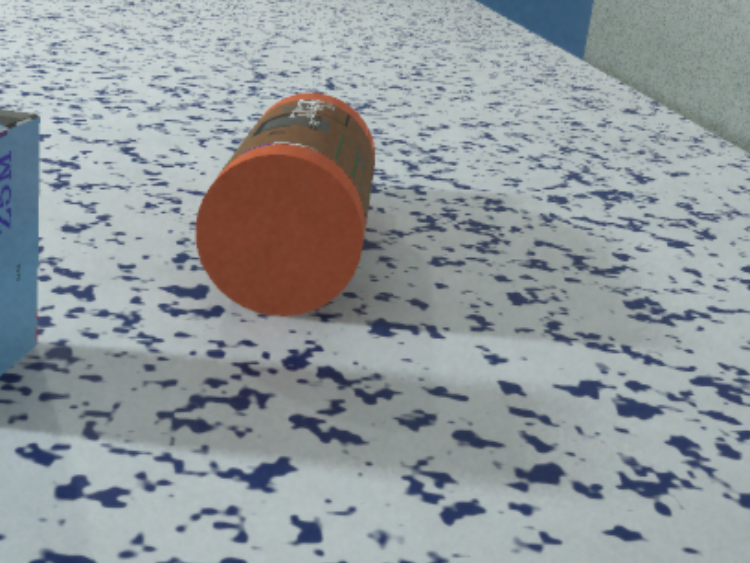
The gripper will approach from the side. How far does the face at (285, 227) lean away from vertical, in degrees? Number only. 0
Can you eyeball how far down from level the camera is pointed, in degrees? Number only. 19
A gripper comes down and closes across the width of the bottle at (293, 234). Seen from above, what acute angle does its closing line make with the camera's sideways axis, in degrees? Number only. 0
